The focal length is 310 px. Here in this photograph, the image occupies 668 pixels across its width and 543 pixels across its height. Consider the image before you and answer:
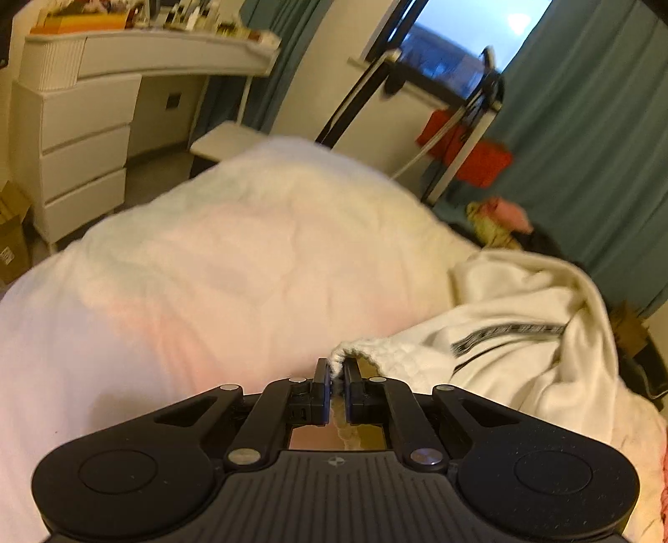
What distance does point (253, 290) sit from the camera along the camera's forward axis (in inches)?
10.59

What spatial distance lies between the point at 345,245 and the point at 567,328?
0.313 meters

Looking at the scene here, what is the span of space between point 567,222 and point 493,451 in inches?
69.88

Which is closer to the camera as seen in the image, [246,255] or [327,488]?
[327,488]

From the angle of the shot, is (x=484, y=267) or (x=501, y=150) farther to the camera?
(x=501, y=150)

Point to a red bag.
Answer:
(472, 155)

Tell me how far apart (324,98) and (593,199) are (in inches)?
62.10

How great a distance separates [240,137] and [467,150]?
0.851 metres

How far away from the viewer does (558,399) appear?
0.245 metres

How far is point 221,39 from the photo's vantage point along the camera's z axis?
2.875ft

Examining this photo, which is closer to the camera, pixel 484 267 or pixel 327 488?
pixel 327 488

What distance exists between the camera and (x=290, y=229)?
34.9 centimetres

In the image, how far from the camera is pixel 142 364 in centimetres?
17.7

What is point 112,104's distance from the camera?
647 mm

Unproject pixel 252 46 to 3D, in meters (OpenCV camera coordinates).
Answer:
(-0.382, -1.117, 1.062)

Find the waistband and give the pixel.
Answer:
(381,347)

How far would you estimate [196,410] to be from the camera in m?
0.081

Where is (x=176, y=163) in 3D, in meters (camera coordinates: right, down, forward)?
(-0.917, -0.734, 1.515)

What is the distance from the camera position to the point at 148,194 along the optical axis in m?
1.255
